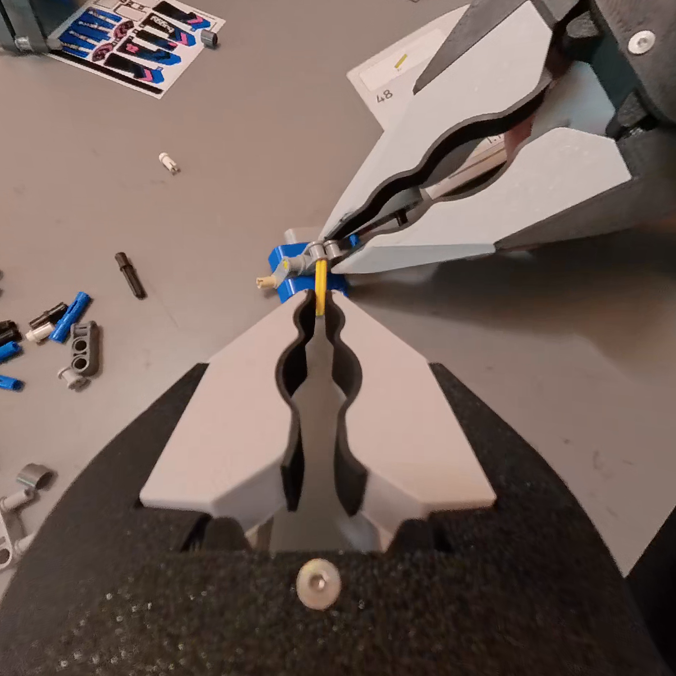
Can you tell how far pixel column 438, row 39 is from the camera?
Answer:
Roughly 21.5 centimeters
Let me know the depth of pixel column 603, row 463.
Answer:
Roughly 16.2 centimeters
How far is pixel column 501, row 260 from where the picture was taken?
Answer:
Roughly 19.2 centimeters
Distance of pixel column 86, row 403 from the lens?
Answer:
Roughly 14.7 centimeters
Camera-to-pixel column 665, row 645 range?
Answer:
Roughly 13.8 centimeters
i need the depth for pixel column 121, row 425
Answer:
Roughly 14.7 centimeters
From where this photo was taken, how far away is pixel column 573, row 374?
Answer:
Roughly 17.5 centimeters
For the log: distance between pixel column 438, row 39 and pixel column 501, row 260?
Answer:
Roughly 14.0 centimeters
